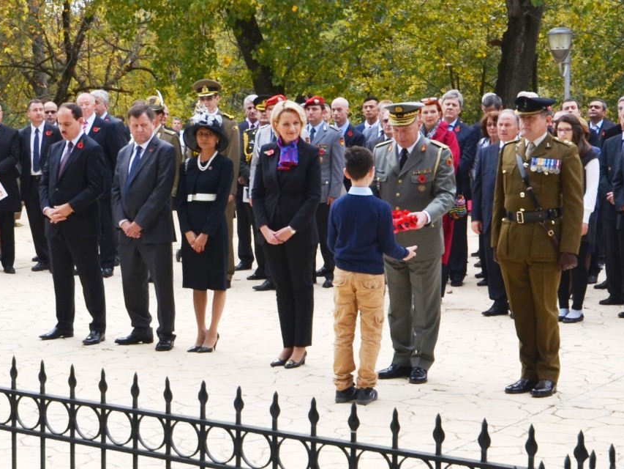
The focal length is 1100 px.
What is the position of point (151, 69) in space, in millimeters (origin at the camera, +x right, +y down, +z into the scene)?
(-3881, -3960, 26632)

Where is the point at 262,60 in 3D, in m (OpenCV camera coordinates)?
(-1.01, -3.58, 22.71)

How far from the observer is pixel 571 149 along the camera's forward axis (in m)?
7.21

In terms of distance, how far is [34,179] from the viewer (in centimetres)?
1403

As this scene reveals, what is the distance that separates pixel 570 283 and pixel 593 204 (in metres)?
2.15

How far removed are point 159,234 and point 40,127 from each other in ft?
18.4

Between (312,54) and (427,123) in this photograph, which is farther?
(312,54)

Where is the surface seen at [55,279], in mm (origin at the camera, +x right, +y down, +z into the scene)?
(-2244, 394, 9686)

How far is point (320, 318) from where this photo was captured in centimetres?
1048

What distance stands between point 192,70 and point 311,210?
15804mm

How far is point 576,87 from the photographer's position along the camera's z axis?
32177mm

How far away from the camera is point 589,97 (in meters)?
33.0

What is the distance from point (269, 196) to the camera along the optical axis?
8.27 m

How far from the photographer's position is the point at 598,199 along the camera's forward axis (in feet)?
38.5

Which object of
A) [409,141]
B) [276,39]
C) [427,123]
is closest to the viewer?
[409,141]

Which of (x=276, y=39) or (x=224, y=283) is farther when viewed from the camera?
(x=276, y=39)

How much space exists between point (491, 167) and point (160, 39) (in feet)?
45.1

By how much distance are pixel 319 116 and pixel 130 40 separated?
12.7 meters

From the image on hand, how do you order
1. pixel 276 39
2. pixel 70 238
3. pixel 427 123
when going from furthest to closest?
1. pixel 276 39
2. pixel 427 123
3. pixel 70 238

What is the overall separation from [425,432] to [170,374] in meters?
2.40

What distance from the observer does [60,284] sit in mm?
9607

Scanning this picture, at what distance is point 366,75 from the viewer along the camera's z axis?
28.4 m

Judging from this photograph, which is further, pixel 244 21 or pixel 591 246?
pixel 244 21
